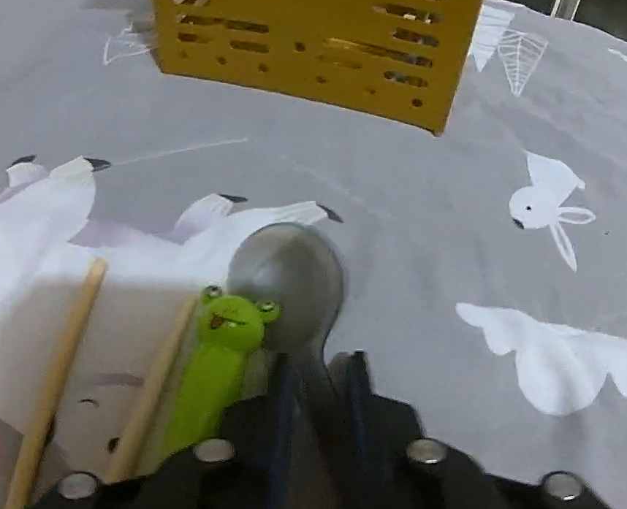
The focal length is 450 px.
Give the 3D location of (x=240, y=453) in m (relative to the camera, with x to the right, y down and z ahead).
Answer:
(-0.014, 0.038, 0.080)

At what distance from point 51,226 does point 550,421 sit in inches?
7.46

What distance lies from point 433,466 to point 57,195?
0.548ft

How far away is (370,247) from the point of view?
15.7 cm

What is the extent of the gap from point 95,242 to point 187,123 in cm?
7.2

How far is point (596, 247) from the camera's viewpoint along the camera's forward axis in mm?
165

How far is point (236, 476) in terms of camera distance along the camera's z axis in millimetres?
74

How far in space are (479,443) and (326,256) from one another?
3.03 inches

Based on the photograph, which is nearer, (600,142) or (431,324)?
(431,324)

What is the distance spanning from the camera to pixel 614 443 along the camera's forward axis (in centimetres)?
11.6

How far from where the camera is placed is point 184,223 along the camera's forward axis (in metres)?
0.16

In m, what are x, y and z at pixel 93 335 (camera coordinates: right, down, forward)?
(-0.069, 0.026, 0.129)

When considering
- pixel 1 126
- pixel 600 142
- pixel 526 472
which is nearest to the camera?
pixel 526 472

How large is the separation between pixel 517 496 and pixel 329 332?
0.08 meters

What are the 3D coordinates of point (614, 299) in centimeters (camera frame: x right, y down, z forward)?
(12.0, 1.8, 15.0)

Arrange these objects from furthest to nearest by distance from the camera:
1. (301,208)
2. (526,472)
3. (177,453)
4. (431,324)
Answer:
1. (301,208)
2. (431,324)
3. (526,472)
4. (177,453)

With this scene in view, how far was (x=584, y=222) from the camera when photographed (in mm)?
173

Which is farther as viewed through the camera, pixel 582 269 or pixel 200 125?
pixel 200 125

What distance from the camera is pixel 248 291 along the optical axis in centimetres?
13.9

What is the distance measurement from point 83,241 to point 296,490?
0.11 metres

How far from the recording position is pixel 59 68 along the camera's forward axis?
0.22 m

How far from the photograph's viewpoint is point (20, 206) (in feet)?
0.52

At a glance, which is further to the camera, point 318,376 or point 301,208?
point 301,208
